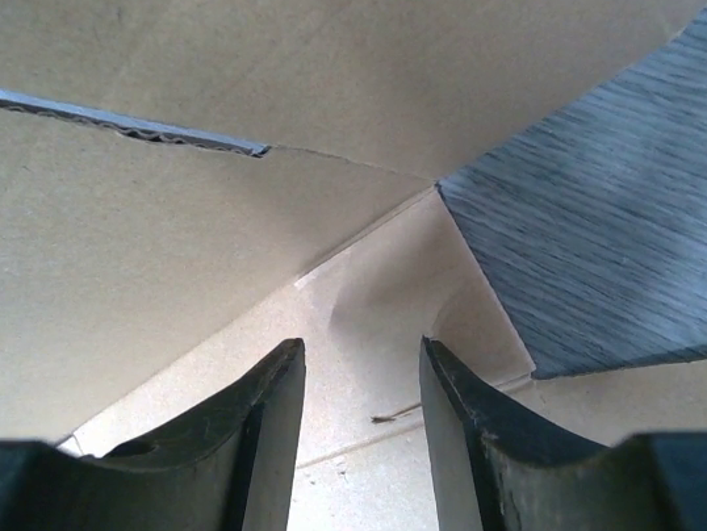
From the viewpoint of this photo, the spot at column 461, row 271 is 0.143 meters away.
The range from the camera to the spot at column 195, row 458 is 0.064 meters.
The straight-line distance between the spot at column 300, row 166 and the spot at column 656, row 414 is 0.103 meters.
